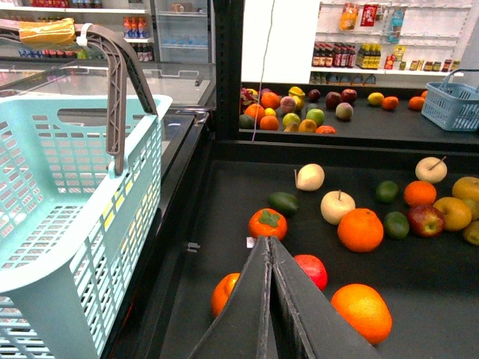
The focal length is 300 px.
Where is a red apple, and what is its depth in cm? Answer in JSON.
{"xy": [313, 269], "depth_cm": 54.5}
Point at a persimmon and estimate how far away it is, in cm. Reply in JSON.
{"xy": [269, 222], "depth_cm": 66.1}
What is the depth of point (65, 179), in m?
0.529
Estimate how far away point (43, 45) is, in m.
0.259
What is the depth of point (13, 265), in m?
0.411
